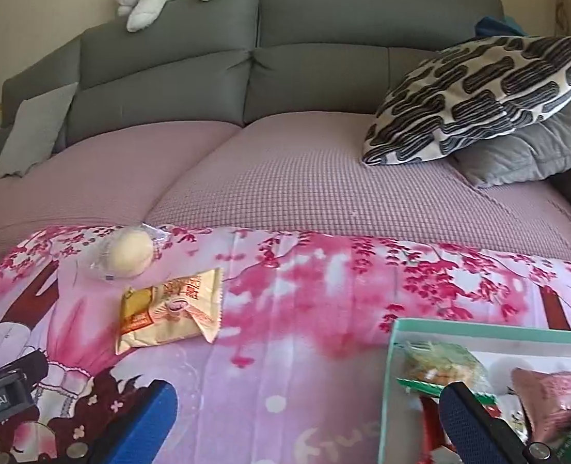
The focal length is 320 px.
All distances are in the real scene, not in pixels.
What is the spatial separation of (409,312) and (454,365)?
9.0cm

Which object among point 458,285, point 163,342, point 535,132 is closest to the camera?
point 163,342

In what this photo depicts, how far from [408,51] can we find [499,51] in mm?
489

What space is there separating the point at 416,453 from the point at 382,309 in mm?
128

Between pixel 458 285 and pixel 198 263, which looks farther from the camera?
pixel 198 263

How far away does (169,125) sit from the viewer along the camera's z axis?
0.87 meters

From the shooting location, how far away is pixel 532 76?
289mm

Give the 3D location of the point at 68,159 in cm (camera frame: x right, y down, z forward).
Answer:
(-64.6, -24.8, 77.8)

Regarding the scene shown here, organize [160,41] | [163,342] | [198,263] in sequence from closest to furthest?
[163,342] < [198,263] < [160,41]

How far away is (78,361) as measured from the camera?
228 millimetres

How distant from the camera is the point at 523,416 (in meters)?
0.14

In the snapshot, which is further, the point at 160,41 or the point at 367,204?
the point at 160,41

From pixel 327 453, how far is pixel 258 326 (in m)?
0.12

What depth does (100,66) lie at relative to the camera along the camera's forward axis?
96.8 centimetres

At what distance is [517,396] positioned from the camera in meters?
0.15

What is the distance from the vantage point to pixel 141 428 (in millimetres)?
74

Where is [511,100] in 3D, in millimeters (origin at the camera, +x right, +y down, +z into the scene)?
(296, -197, 326)

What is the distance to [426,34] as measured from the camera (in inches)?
28.92

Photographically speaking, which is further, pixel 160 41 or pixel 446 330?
pixel 160 41

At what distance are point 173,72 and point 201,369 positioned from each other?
97.0 centimetres

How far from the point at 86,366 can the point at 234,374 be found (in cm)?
14.2

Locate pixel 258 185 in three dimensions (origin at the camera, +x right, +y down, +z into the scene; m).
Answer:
(-0.038, -0.066, 0.451)

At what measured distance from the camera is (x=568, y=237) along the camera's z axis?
33.4 cm
